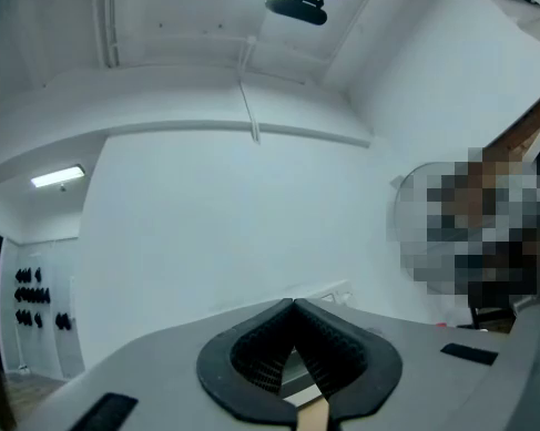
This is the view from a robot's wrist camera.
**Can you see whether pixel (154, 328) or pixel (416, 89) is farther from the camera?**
pixel (416, 89)

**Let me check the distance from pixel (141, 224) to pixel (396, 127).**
about 208 centimeters

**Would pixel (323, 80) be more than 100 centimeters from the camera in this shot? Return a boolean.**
true

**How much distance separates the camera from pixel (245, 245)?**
about 79 centimeters

